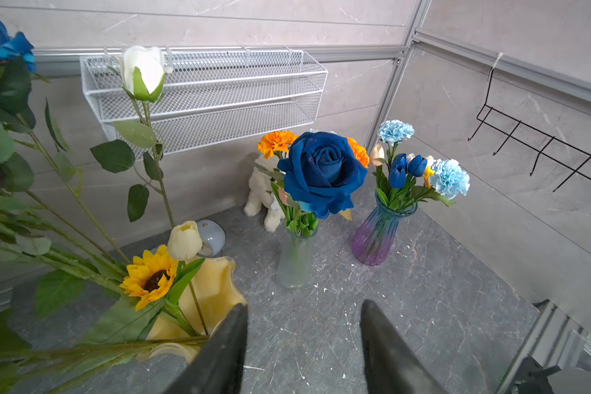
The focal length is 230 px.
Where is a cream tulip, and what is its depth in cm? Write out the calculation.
Pixel: (184, 245)
Opposite edges: (178, 226), (189, 261)
Size in pixels = sqrt((189 - 178)^2 + (261 - 226)^2) = 37 px
Actual size ≈ 4.4 cm
Depth = focal length * actual size / size in pixels = 230 * 4.4 / 37 = 27.4 cm
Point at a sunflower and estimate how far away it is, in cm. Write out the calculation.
Pixel: (147, 283)
Opposite edges: (138, 257), (163, 296)
Size in pixels = sqrt((163 - 138)^2 + (296 - 257)^2) = 46 px
Actual size ≈ 6.1 cm
Depth = focal length * actual size / size in pixels = 230 * 6.1 / 46 = 30.5 cm
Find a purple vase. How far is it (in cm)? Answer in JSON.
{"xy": [376, 232], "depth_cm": 59.3}
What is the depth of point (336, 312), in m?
0.562
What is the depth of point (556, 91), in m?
0.557
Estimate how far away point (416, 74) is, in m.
0.796
